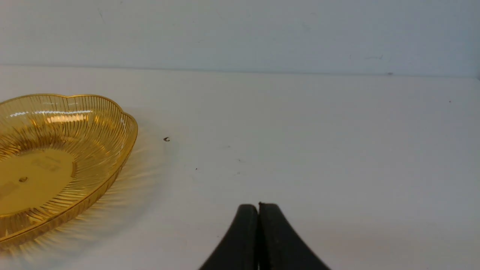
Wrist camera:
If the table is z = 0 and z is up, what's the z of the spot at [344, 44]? 2 inches
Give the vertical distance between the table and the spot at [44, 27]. 3 inches
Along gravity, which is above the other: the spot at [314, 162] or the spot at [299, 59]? the spot at [299, 59]
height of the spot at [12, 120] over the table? 1 inch
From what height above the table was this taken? 9 inches
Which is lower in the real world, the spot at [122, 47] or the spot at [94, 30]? the spot at [122, 47]
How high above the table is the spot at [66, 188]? 0 inches
